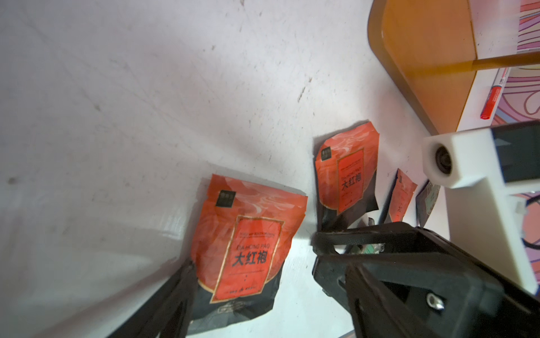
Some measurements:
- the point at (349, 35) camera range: 13 cm
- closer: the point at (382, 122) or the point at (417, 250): the point at (417, 250)
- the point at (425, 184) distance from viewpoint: 31 cm
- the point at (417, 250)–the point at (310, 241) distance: 8 cm
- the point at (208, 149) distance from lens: 9 cm
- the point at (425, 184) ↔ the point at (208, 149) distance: 36 cm
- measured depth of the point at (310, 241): 16 cm
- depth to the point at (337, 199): 16 cm
